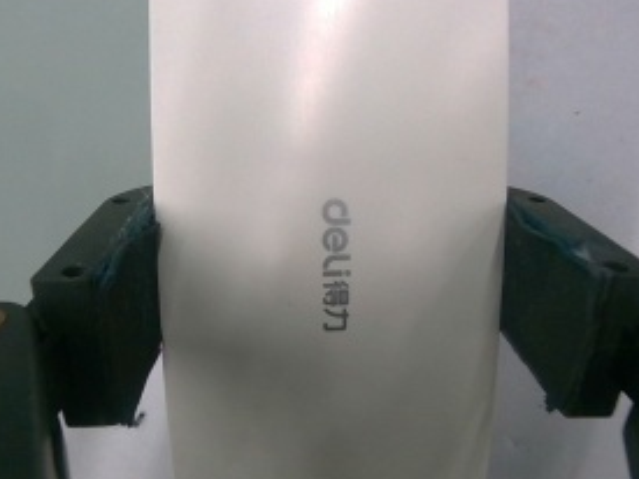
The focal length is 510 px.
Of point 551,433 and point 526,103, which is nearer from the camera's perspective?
point 551,433

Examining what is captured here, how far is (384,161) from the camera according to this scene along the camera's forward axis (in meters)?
0.088

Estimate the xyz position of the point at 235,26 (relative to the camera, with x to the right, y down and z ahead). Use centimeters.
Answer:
(-1.4, -3.7, 8.7)

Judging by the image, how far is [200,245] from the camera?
0.089 m

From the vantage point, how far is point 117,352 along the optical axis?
73mm

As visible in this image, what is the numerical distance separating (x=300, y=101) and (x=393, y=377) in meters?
0.052

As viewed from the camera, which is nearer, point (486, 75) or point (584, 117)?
point (486, 75)

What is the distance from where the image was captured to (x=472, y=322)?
0.092 meters

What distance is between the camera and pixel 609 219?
0.145 meters

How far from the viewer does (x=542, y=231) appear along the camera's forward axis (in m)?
0.082

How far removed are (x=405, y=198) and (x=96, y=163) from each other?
132mm

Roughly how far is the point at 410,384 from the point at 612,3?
5.57 inches

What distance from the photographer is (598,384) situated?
0.072 m

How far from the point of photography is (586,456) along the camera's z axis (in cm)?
13.2

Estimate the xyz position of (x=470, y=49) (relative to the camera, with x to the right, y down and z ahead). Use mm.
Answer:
(26, -32, 88)

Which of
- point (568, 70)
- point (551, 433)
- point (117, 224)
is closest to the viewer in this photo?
point (117, 224)

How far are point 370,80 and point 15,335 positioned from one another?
2.64 inches

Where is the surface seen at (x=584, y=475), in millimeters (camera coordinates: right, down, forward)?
(68, 61, 131)

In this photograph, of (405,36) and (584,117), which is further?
(584,117)

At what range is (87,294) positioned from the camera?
0.066m

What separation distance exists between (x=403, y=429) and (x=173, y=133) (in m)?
0.068

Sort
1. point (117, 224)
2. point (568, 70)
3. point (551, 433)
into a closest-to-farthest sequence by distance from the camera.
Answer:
point (117, 224) < point (551, 433) < point (568, 70)

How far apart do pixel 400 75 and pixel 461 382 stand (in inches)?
2.20
